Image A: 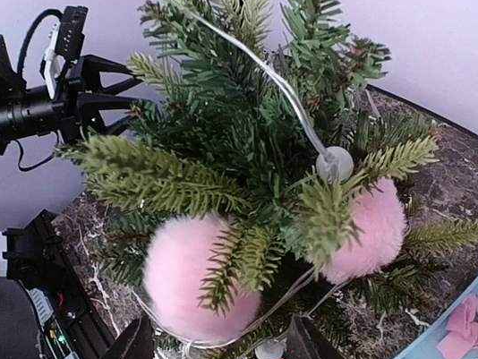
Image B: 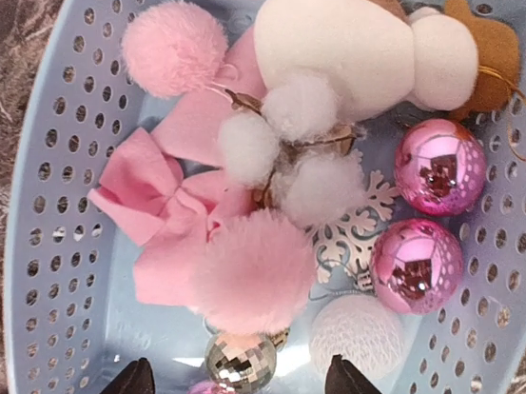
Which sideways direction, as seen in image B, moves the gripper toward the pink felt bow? Left.
